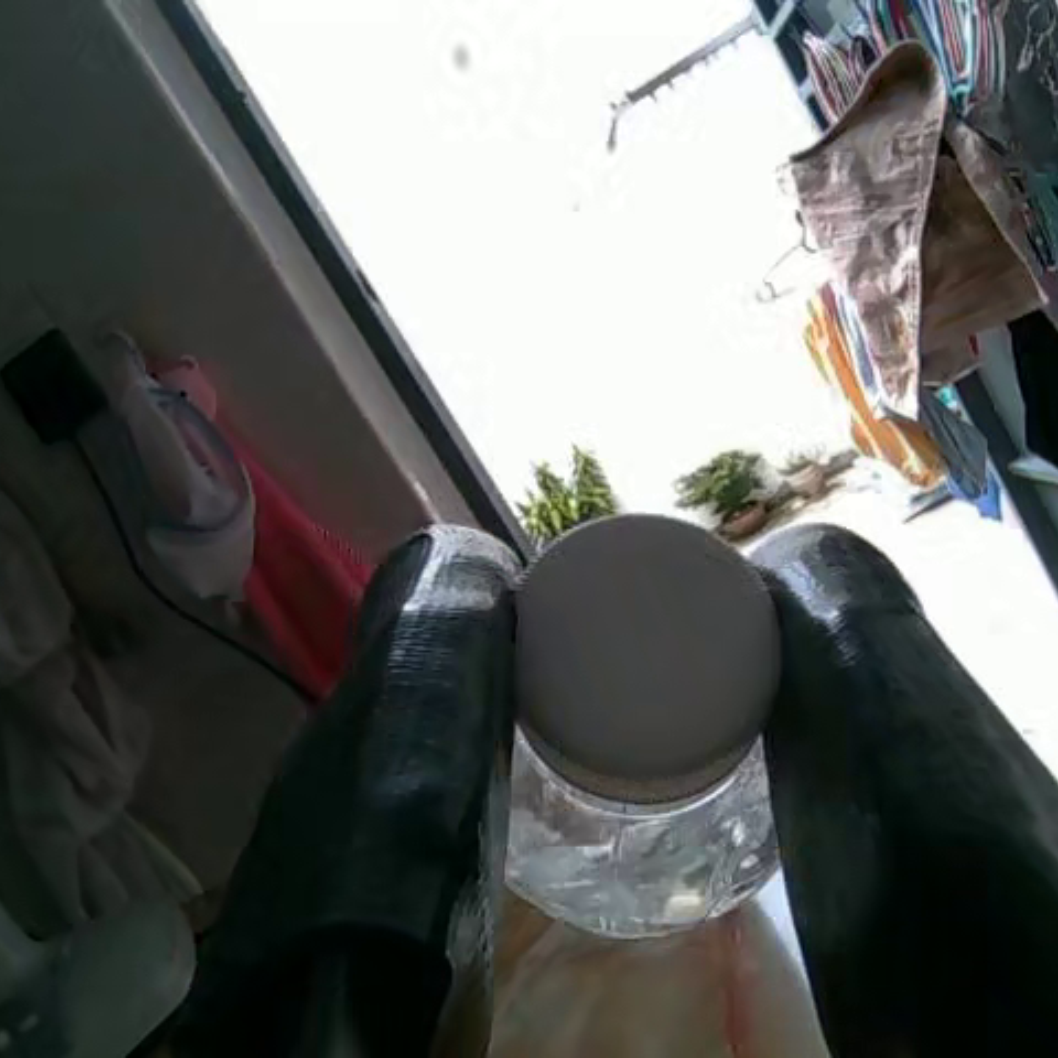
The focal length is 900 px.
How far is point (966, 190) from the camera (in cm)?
104.1
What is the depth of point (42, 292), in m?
0.82
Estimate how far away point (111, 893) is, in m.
0.81
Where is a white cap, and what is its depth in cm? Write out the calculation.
Position in the image: (644, 622)
Opposite edges: (648, 516), (648, 801)
Size in the image = 801 - 516 = 285 px
Physical size ≈ 2.8 cm
Depth = focal length * physical size / size in the image = 900 * 2.8 / 285 = 8.8 cm
